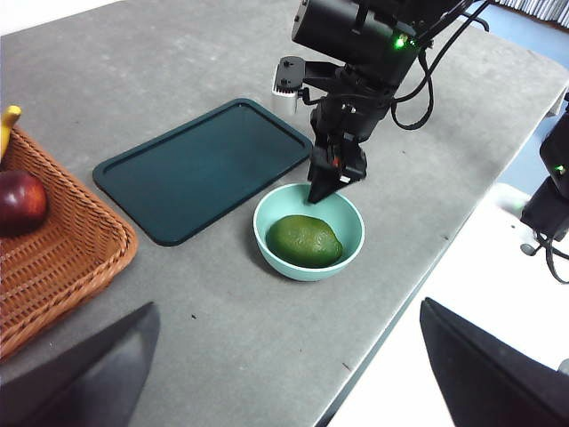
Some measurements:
Jaw opening for the avocado at <304, 241>? -> Best guess: 58 mm.
Ranking the avocado at <304, 241> and the flat dark-teal tray at <179, 178> by distance from the camera, which comes out farther? -> The flat dark-teal tray lies farther out.
Can u tell how long the avocado at <304, 241> is -> Maybe 85 mm.
what depth is the counter at <223, 348> at -> 393 mm.
The bowl at <348, 253> is how far from the camera? -> Depth: 440 mm.
